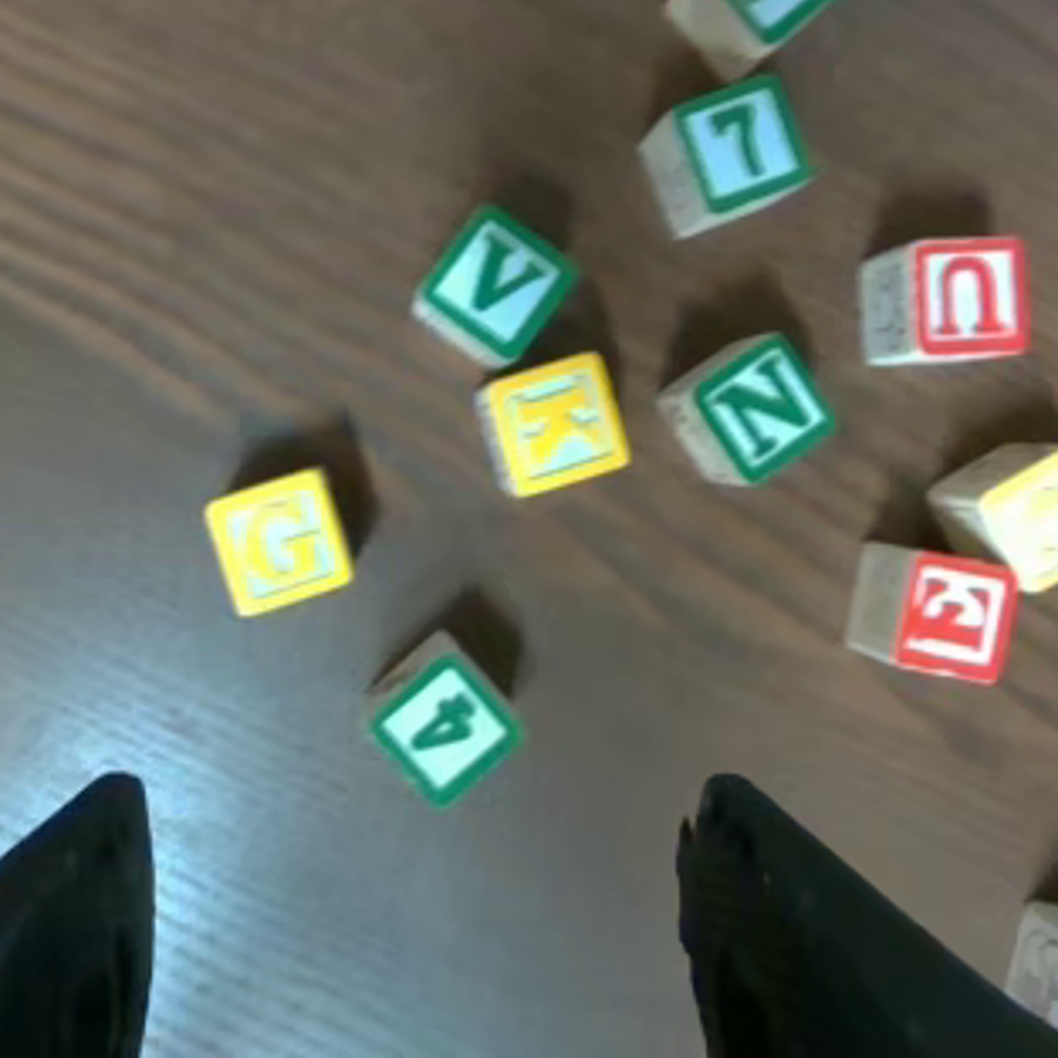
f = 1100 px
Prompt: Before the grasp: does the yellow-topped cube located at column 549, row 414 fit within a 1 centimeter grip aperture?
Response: no

